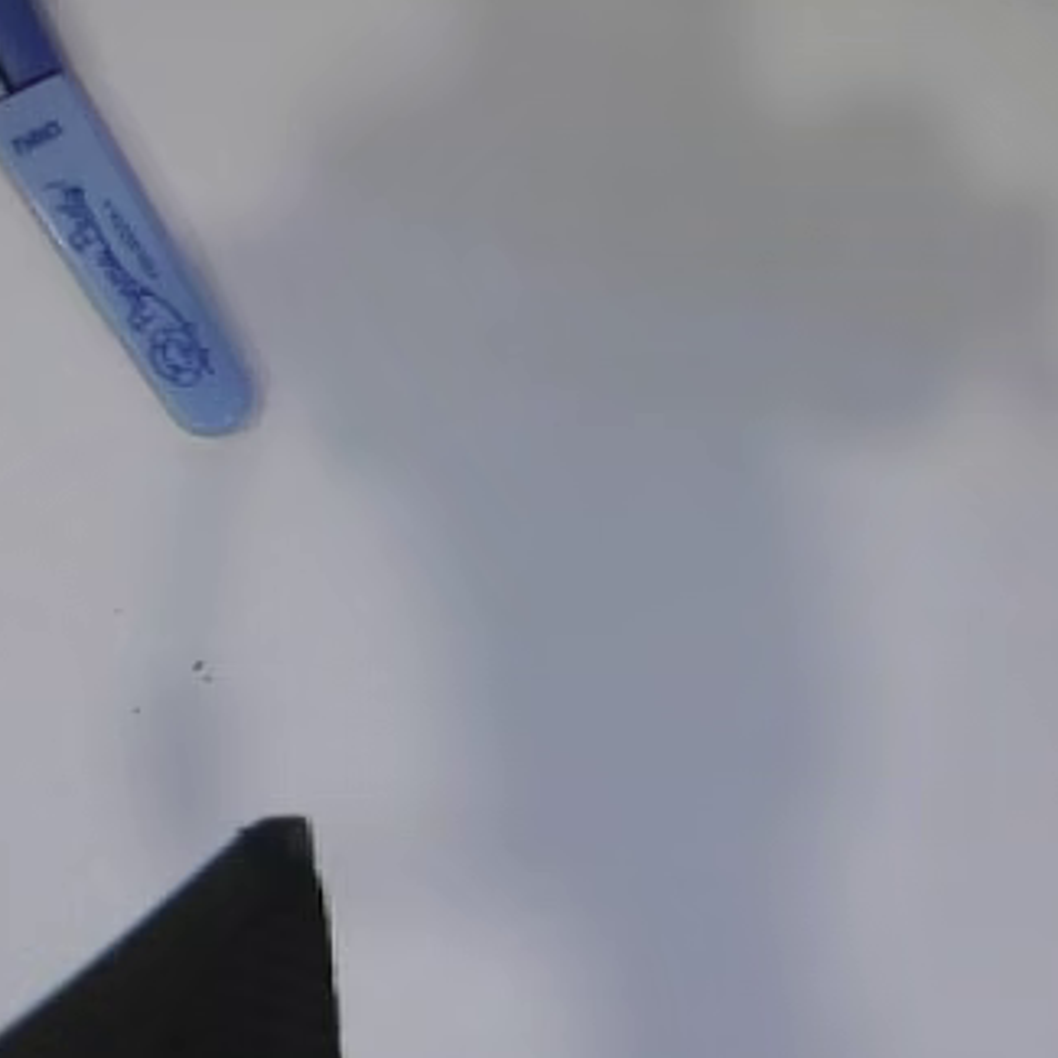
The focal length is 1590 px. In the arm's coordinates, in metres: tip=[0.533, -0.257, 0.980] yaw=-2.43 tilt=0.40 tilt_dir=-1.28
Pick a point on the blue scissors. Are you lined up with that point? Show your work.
Blue scissors: at (8, 79)
Going straight down, the gripper lands at: (546, 590)
Offset right in the picture ≈ -0.093 m
Offset up in the picture ≈ 0.094 m
Picture right, in the arm's axes = (cos(yaw), sin(yaw)) = (cos(-2.43), sin(-2.43)) = (-0.757, -0.653)
Picture up, in the arm's axes = (-sin(yaw), cos(yaw)) = (0.653, -0.757)
Move = offset right × picture right + offset up × picture up = -0.093 × (-0.757, -0.653) + 0.094 × (0.653, -0.757) = (0.132, -0.010) m
Goal = tip + move = (0.533, -0.257) + (0.132, -0.010) = (0.665, -0.267) m
Length of the move = √(0.132² + (-0.010)²) = 0.132 m
Lined up (within 0.02 m)? 0.132 ≥ 0.02, so no
